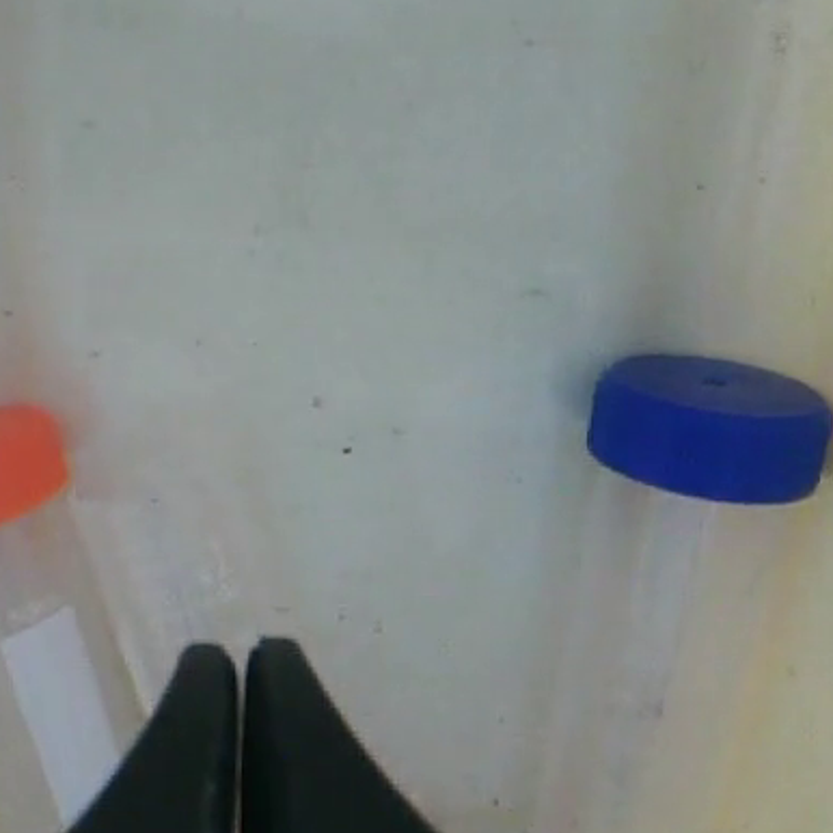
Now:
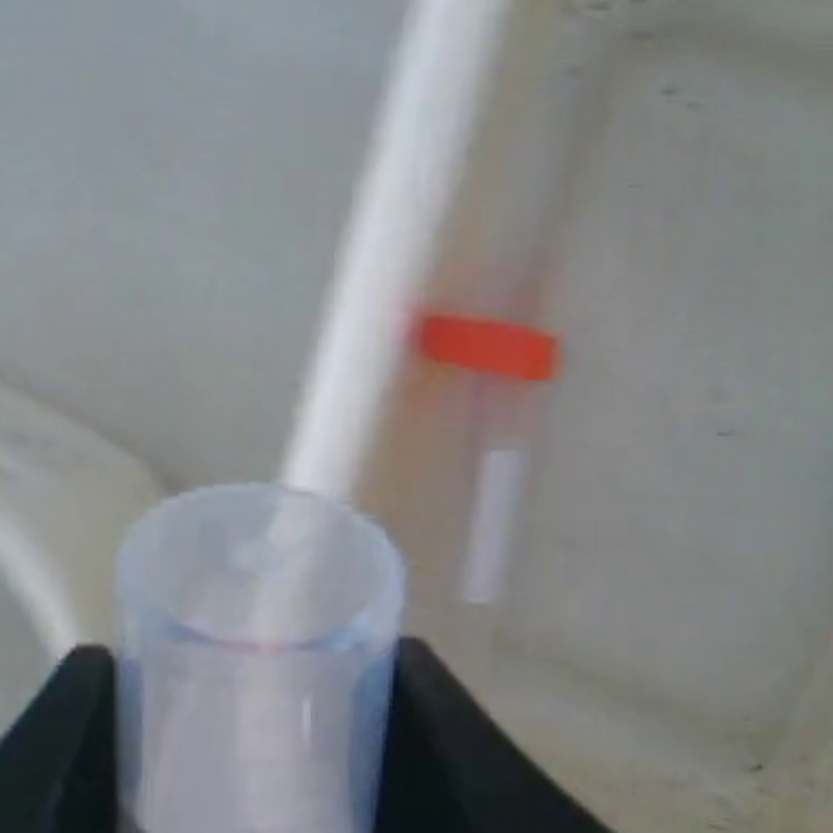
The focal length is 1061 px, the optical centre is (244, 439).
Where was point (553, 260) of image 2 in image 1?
[23, 279]
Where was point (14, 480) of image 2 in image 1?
out of view
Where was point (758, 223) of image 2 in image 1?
[283, 141]
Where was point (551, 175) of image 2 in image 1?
out of view
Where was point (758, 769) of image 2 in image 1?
out of view
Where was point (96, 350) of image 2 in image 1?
out of view
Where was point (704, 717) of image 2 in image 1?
[439, 806]
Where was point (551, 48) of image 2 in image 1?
out of view
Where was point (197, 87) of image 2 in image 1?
out of view
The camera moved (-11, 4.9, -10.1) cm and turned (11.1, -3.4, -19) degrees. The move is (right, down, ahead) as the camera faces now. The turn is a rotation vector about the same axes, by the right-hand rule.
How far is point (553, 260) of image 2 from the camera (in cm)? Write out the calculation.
Same point in image 1: (23, 279)
Lens distortion: small
Corrected for the turn = (23, 279) rotated by (-11.1, 3.4, 19) degrees = (119, 431)
Parallax in x = 119 - 553 = -434 px
Pixels from centre = 119 - 244 = -125 px
Depth = (focal length * move right - pixels from centre * move ahead) / parallax = (1061 * (-11) - (-125) * (-10.1)) / (-434) = (-11671 - 1262.5) / (-434) = -12933.5 / (-434) = 29.8 cm
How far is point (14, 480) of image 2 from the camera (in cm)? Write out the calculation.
Same point in image 1: out of view, so can't triangulate
Depth ≈ 23.7 cm
